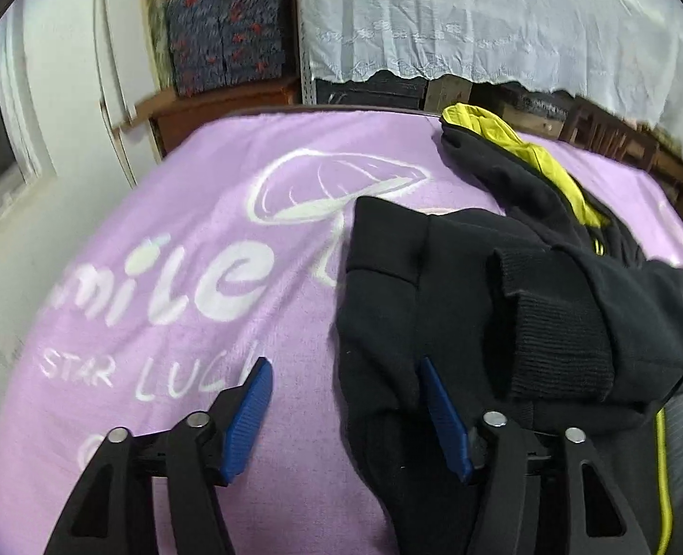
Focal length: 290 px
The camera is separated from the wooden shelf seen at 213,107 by 34.5 inches.
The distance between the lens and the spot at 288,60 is 34.1 inches.
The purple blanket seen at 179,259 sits 7.1 inches from the camera.
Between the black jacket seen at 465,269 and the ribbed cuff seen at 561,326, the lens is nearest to the ribbed cuff.
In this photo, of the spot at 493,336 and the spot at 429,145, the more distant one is the spot at 429,145.
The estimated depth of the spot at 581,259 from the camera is 4.4 inches.
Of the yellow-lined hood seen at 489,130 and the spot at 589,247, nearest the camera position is the spot at 589,247.
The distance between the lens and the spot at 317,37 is 26.0 inches.
